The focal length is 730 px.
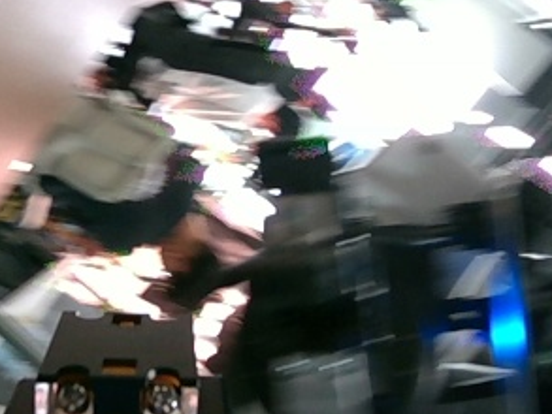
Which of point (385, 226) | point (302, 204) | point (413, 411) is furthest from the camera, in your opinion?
point (302, 204)

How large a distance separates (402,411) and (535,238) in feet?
0.237

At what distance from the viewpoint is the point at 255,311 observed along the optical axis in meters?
0.273

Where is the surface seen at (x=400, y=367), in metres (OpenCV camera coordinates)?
(0.041, 0.053, 0.259)

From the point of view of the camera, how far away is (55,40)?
44.62 inches

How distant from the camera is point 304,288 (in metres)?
0.269

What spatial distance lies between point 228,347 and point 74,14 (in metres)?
0.980

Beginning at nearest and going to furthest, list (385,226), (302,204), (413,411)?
1. (413,411)
2. (385,226)
3. (302,204)

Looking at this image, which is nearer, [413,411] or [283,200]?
[413,411]

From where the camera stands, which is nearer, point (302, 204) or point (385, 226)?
point (385, 226)

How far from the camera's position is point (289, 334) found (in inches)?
10.44

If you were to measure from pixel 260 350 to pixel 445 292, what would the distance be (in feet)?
0.218

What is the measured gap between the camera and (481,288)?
0.845ft

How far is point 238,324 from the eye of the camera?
29.4cm

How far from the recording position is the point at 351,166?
1.215 ft

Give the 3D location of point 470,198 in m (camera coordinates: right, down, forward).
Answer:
(0.067, -0.004, 0.269)

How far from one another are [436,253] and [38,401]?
0.549ft

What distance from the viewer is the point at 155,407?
0.434 ft

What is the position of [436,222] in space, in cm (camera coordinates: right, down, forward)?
(5.6, 0.5, 27.2)

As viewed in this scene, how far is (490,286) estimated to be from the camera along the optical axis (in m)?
0.257

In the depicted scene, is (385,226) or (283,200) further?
(283,200)

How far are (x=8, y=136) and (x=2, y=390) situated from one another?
56.5 cm

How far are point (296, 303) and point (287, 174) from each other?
76 millimetres
